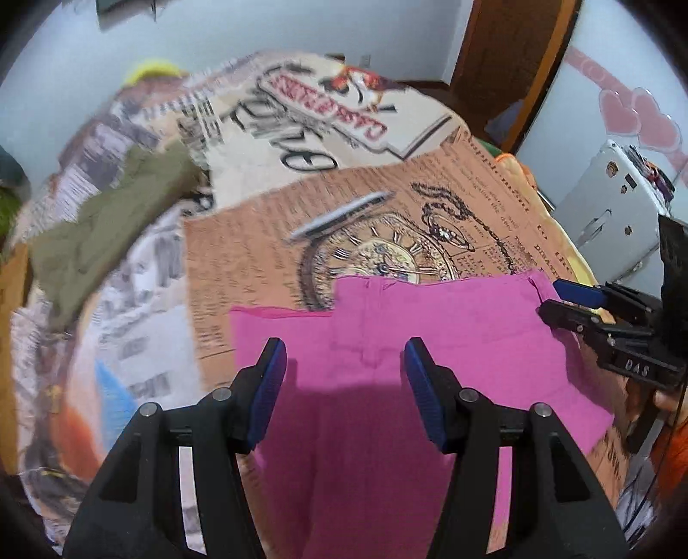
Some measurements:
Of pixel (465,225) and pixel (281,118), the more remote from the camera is pixel (281,118).
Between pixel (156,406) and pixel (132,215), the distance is 25cm.
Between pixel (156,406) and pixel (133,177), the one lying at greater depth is pixel (133,177).
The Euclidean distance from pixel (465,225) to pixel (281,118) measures 31cm.
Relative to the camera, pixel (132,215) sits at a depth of 21cm.
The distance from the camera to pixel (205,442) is 5cm.
